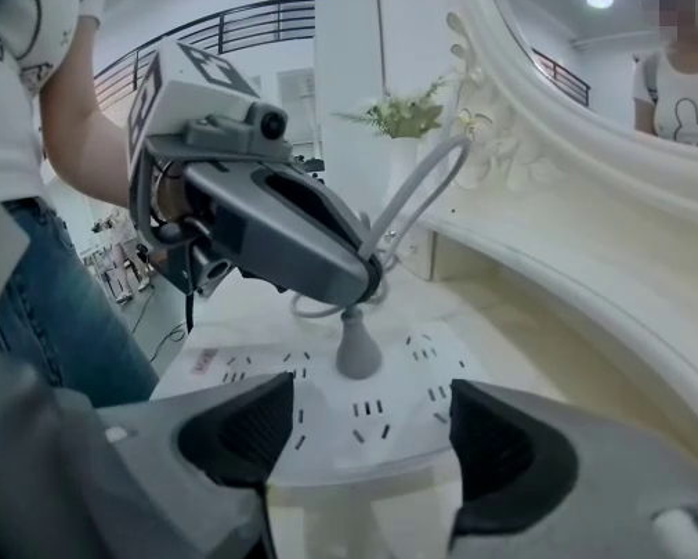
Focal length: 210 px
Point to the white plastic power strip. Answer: <343, 406>
